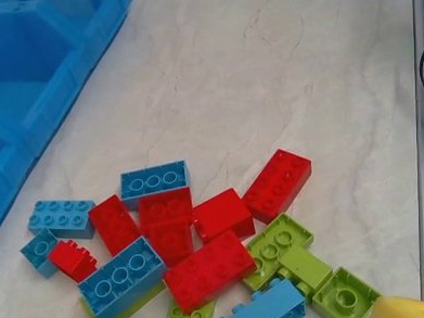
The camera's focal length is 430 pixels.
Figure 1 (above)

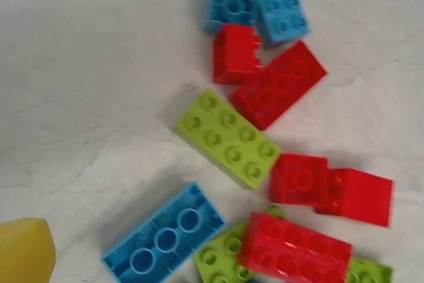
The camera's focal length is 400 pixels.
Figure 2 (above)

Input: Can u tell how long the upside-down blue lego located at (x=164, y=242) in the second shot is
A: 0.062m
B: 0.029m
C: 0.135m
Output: A
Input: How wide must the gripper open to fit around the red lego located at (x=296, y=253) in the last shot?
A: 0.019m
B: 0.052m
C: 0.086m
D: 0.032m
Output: D
